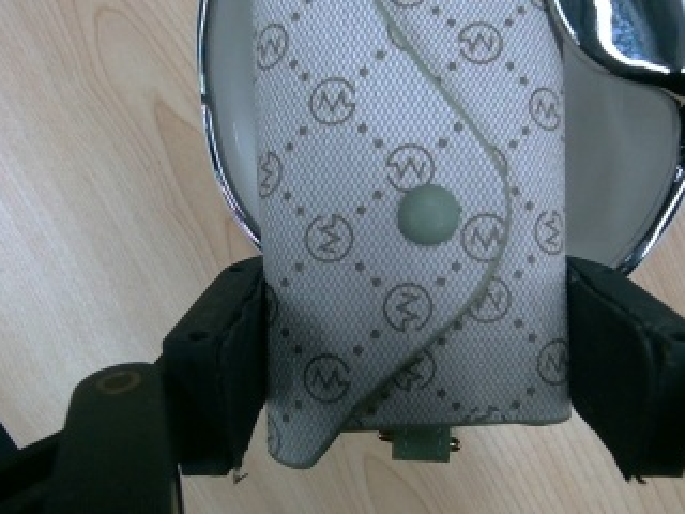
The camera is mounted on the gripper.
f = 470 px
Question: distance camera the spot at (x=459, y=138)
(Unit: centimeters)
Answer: It's 7.2cm away.

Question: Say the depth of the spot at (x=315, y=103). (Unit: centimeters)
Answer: I'd say 7.4cm.

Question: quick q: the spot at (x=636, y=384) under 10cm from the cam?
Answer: Yes

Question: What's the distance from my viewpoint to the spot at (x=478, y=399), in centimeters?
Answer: Maybe 7.4cm.

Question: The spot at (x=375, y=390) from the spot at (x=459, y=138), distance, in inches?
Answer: Straight line: 1.7in.

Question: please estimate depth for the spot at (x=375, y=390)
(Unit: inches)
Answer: Approximately 2.9in.

